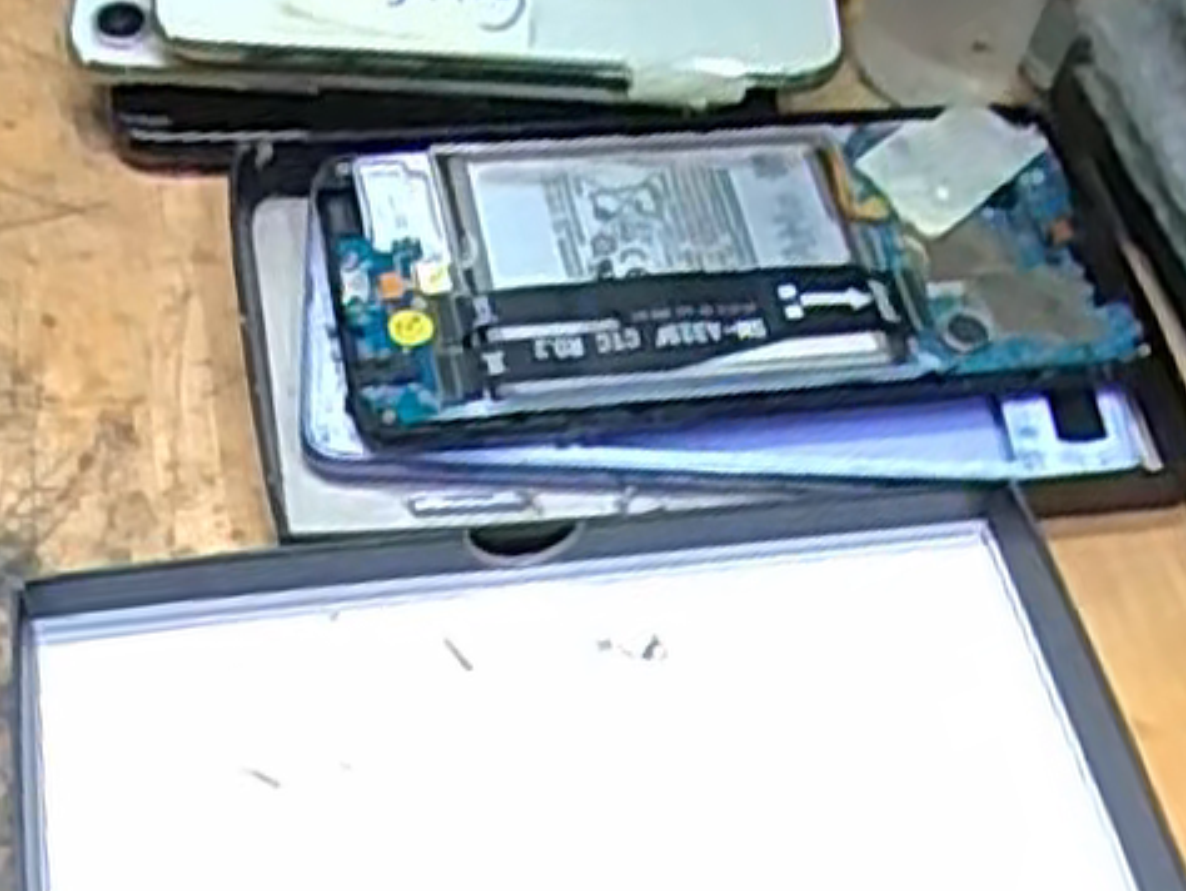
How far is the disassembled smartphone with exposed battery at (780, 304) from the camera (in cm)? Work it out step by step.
Edges: (332, 315), (1088, 226)
Actual size ≈ 14.6 cm
Size in the image = sqrt((1088 - 332)^2 + (315 - 226)^2) = 761 px
Focal length ≈ 1750 px
Depth = focal length * actual size / size in the image = 1750 * 14.6 / 761 = 33.6 cm
